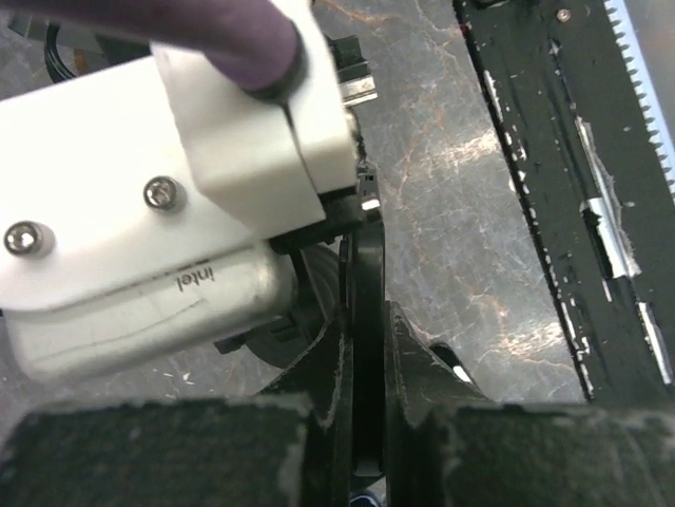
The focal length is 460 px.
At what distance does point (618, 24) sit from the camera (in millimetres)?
360

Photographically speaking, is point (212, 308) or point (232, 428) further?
point (212, 308)

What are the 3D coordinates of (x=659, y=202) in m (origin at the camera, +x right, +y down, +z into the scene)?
(0.268, -0.043, 0.353)

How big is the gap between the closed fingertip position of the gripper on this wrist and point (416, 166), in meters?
0.27

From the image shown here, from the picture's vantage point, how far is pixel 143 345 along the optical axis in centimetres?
7.1

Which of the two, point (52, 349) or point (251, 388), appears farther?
point (251, 388)

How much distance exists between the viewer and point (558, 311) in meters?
0.37

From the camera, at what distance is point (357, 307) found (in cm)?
10.7

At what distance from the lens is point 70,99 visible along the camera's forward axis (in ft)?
0.23

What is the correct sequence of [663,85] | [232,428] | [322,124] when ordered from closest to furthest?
1. [232,428]
2. [322,124]
3. [663,85]

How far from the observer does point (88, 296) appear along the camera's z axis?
6.8 centimetres

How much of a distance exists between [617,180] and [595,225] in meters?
0.04

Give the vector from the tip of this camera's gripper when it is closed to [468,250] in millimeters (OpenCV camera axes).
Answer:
(101, -21, 236)

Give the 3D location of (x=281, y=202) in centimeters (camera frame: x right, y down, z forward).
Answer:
(-0.8, -0.7, 6.4)

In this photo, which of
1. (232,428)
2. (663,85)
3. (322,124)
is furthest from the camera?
(663,85)

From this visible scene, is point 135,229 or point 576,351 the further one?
point 576,351

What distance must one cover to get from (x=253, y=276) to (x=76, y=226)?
0.081 feet

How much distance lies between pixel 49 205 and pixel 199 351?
1.247 ft

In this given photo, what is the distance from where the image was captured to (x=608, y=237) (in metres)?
0.36

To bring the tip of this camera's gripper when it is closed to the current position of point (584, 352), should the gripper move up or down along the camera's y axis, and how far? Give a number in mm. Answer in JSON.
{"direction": "down", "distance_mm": 64}

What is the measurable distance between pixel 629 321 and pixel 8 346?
563mm

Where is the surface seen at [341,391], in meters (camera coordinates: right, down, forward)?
(0.001, 0.024, 0.080)

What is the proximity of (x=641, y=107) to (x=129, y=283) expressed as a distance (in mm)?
423

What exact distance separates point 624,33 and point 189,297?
435mm

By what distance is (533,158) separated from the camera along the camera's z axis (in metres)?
0.37

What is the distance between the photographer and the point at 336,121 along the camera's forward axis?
0.06 meters

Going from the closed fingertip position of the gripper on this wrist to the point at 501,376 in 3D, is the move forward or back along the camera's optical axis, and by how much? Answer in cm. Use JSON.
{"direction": "forward", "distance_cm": 23.0}
